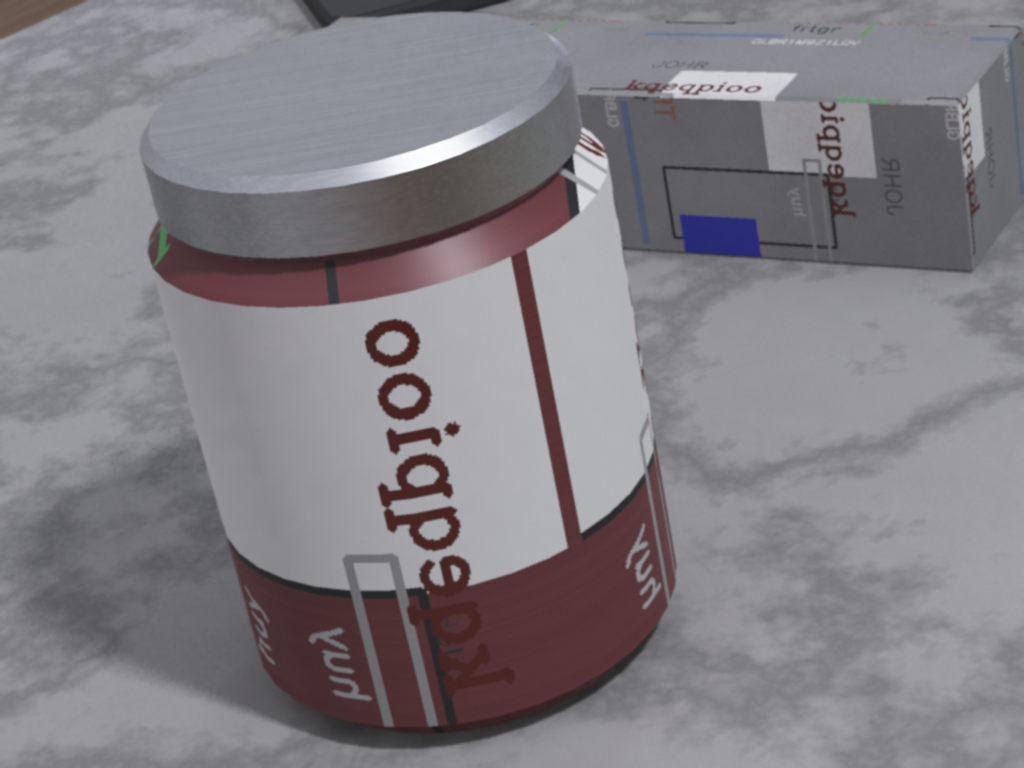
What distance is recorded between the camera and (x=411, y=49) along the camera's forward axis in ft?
1.279

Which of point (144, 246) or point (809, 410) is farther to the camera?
point (144, 246)

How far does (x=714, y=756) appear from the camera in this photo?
0.380 metres

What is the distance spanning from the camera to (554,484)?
0.376 metres

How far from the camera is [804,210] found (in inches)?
20.79

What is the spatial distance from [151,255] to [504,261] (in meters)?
0.064

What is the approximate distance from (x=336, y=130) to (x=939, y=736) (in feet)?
0.453

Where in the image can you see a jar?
(413, 367)

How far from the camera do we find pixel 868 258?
0.526 meters

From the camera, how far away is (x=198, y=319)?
0.368 metres

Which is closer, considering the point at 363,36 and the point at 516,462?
the point at 516,462

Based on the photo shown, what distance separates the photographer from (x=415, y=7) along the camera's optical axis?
0.730m

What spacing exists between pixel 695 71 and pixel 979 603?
0.591 feet

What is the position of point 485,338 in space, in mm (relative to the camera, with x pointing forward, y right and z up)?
(360, -4, 7)

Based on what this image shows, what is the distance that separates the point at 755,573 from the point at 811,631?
0.022 metres

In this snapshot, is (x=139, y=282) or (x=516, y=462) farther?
(x=139, y=282)

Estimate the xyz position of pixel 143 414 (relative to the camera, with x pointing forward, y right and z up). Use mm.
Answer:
(527, -84, -7)

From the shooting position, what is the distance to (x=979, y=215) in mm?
515
